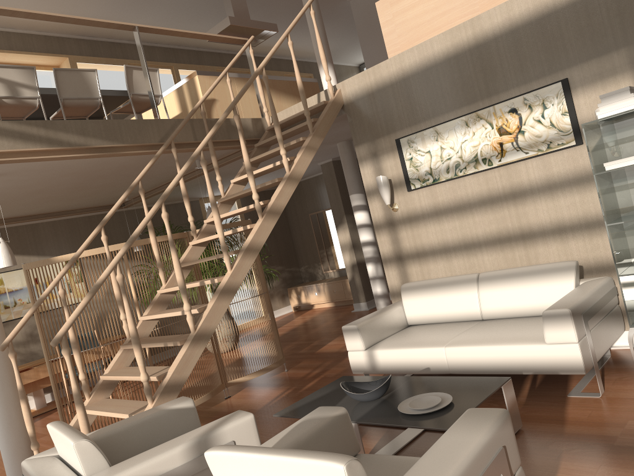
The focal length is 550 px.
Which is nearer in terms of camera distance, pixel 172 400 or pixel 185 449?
pixel 185 449

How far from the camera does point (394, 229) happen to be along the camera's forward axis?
5.19 meters

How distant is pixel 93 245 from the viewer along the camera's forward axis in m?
7.98

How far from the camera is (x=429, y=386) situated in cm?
323

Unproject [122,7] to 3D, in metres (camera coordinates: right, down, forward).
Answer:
(-2.77, -3.27, 7.80)

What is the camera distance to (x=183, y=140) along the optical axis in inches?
205

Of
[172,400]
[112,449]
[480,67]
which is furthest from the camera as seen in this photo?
[480,67]

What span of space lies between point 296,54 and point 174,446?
34.0 feet

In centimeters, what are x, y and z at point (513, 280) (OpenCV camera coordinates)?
(143, 31, 401)

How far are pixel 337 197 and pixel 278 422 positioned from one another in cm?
484

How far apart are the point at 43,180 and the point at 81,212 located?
8.24ft

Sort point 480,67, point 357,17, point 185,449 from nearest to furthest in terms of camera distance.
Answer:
point 185,449 → point 480,67 → point 357,17

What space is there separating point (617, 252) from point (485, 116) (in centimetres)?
153

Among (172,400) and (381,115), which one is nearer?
(172,400)

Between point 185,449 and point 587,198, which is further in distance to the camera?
point 587,198

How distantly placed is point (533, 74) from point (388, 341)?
2.29 metres

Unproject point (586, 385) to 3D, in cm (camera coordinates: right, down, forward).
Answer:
(169, 93, 345)

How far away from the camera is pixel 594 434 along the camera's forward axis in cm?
280

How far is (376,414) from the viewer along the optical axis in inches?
118

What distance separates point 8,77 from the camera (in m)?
5.04

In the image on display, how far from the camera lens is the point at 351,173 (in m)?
7.03

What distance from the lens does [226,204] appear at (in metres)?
5.28

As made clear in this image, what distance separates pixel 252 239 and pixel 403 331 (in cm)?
142
